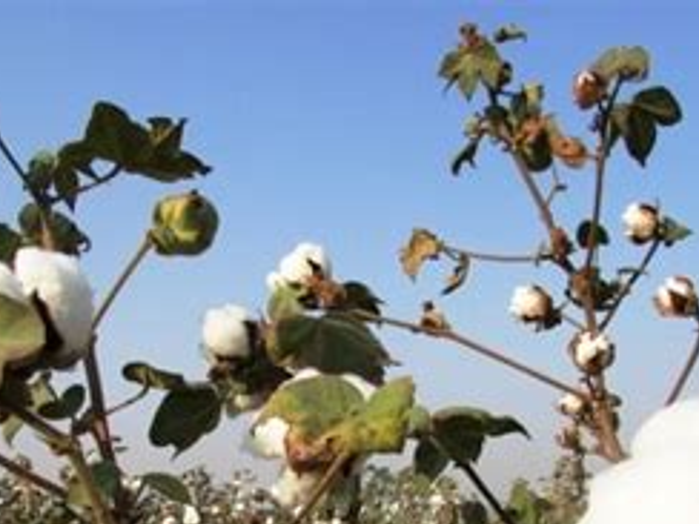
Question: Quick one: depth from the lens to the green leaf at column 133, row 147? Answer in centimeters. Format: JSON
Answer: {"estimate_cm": 75.1}

